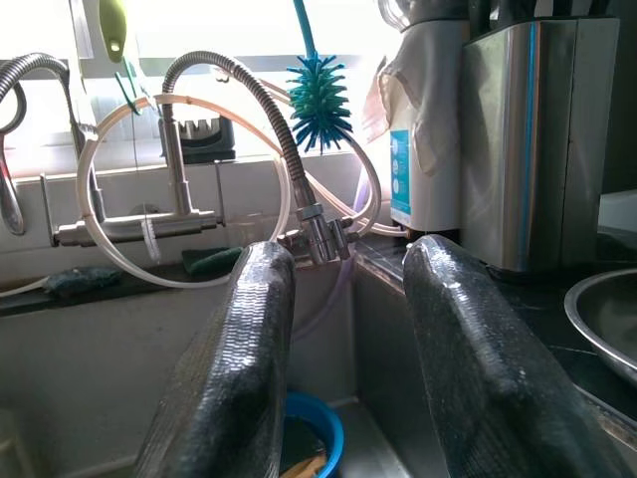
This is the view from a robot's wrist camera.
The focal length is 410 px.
How far does the surface at (108, 20) sit from the surface at (125, 281), in inches? Round it.

Close to 11in.

How far does the surface at (445, 391) sit from the surface at (569, 262), in inches? Round it.

Close to 15in.

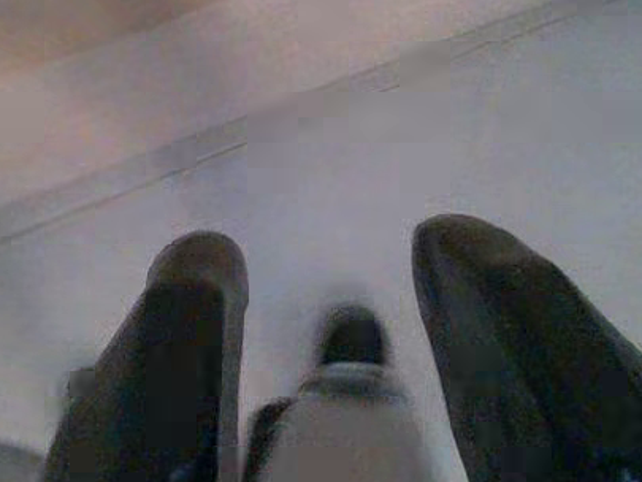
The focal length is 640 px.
How far does the surface at (19, 214) sit from the surface at (148, 29), in inches? Round it.

Close to 14in.

How far does the surface at (195, 126) sit from the surface at (195, 68), in inches? Round it.

Close to 6in.

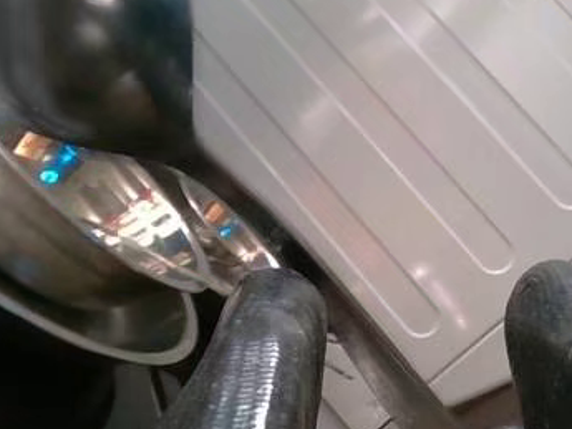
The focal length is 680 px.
How far does the surface at (60, 244) sit from the surface at (272, 164), in inches? Round it.

Close to 14in.

How far does the surface at (539, 28) sit from the surface at (466, 106), in inches? Round it.

Close to 3in.

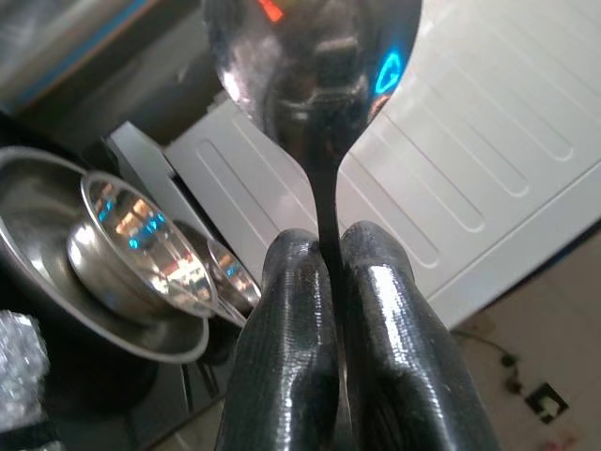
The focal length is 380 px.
How far does the surface at (267, 198) sit from the surface at (38, 88), in inches? Round it.

Close to 13in.

How far does the surface at (258, 122) sit from the surface at (92, 43), in inches? Round it.

Close to 13in.

